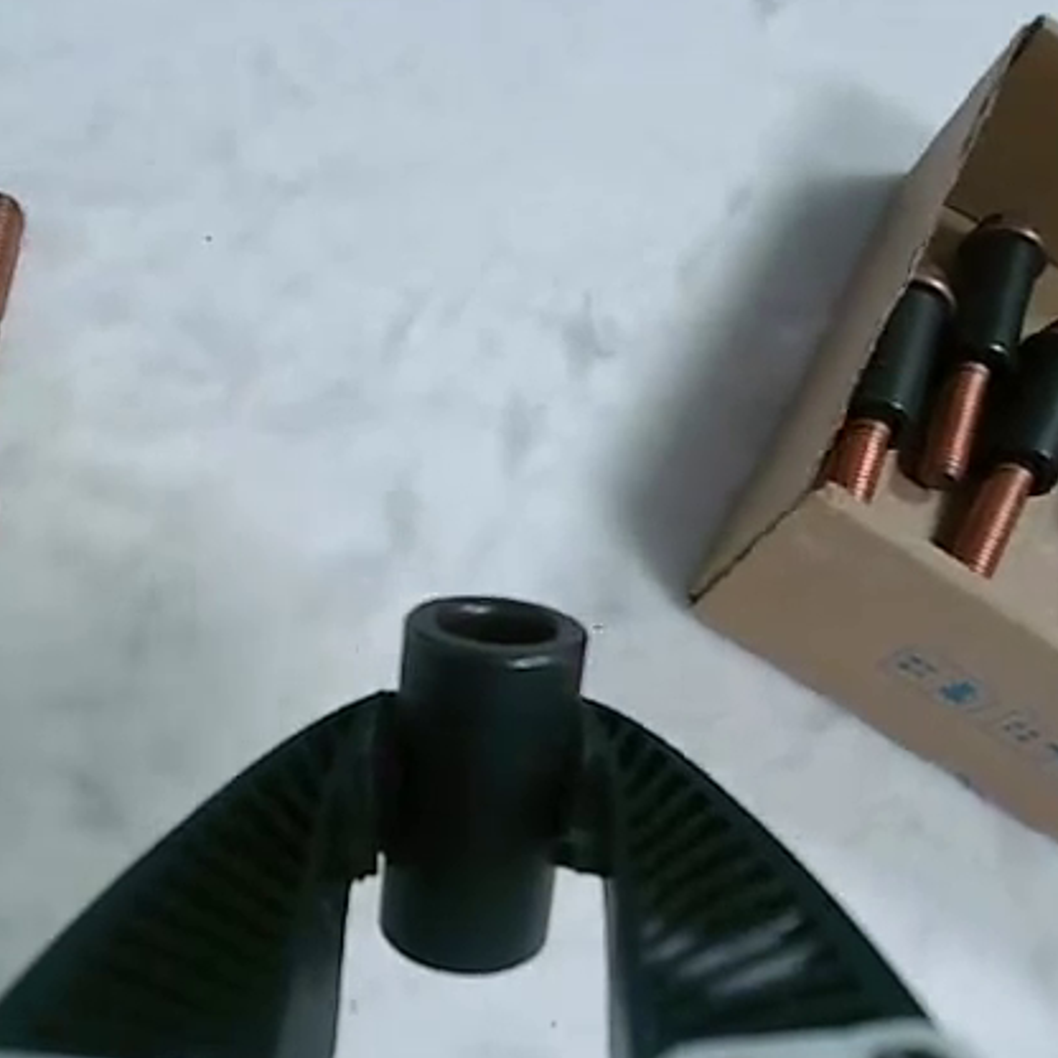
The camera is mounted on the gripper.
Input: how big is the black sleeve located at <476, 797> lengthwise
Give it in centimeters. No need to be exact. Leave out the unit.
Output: 4
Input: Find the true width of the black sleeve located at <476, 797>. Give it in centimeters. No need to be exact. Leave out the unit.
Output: 2
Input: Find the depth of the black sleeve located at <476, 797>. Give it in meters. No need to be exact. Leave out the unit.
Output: 0.12
